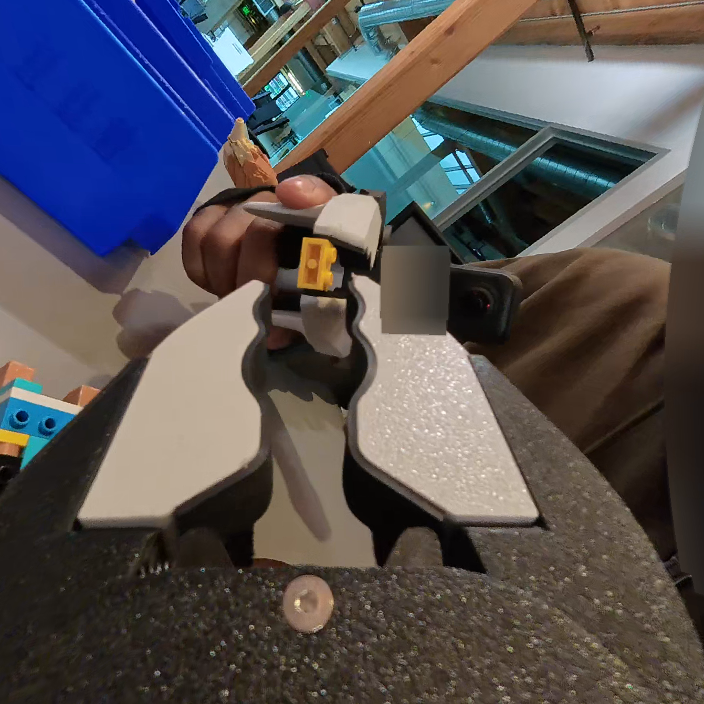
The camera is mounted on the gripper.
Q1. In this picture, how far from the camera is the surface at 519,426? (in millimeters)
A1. approximately 82 millimeters

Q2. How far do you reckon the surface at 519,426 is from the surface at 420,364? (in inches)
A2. approximately 0.9 inches

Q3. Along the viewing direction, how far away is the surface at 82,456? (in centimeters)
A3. approximately 7.0 centimeters

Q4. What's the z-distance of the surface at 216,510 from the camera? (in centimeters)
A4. approximately 6.8 centimeters

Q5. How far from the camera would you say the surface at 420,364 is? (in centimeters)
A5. approximately 9.4 centimeters

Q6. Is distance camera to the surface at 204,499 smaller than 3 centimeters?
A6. no

